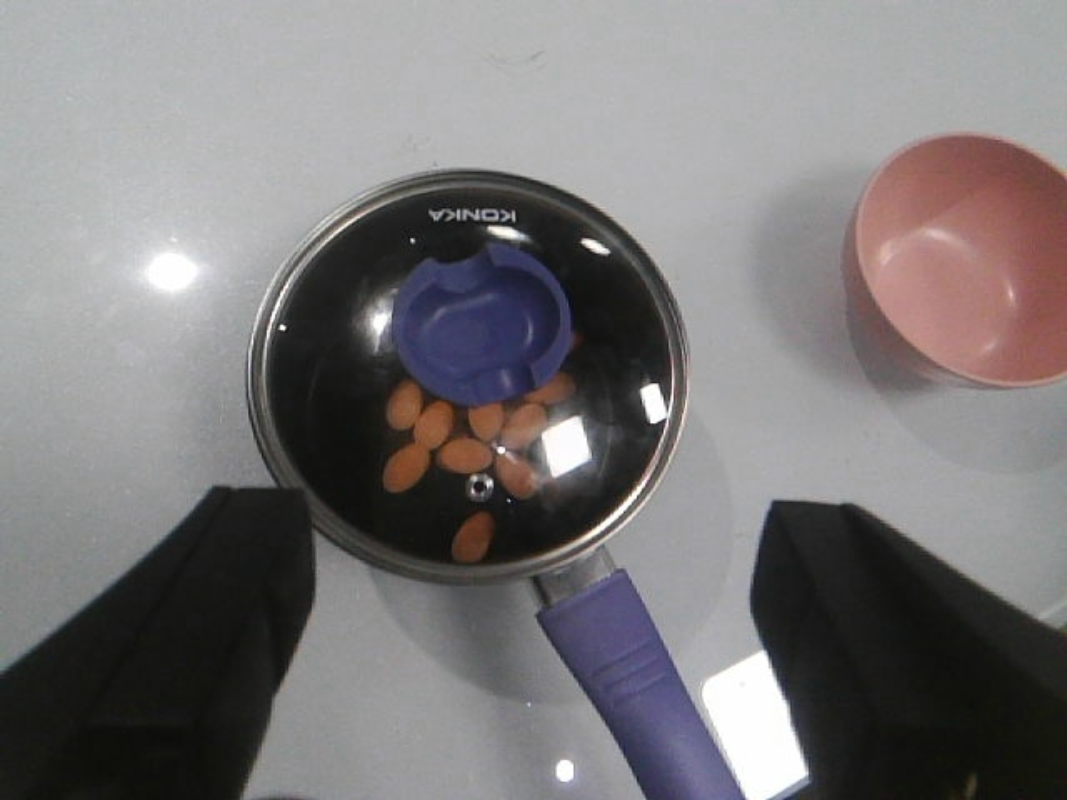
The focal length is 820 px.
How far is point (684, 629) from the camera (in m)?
0.384
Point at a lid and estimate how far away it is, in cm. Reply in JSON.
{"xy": [469, 354], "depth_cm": 27.8}
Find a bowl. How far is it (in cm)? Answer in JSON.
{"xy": [957, 232], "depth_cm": 44.3}
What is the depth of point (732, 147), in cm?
47.2
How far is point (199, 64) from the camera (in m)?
0.446
